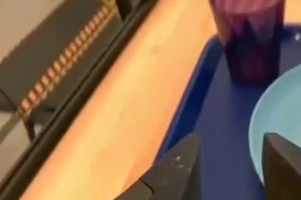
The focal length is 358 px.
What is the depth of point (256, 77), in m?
0.443
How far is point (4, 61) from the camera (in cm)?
224.0
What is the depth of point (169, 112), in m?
0.445
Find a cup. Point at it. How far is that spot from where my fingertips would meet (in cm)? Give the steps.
Where the fingertips would meet: pixel (232, 156), depth ≈ 11.0 cm
Cup: pixel (248, 31), depth ≈ 39.6 cm
Forward = object depth - fingertip depth = 39.6 - 11.0 = 28.6 cm
Right of the fingertips ≈ 4.5 cm
Down from the fingertips ≈ -8.9 cm
Total distance = sqrt(forward^2 + right^2 + down^2) = sqrt(28.6^2 + 4.5^2 + (-8.9)^2) = 30.3 cm
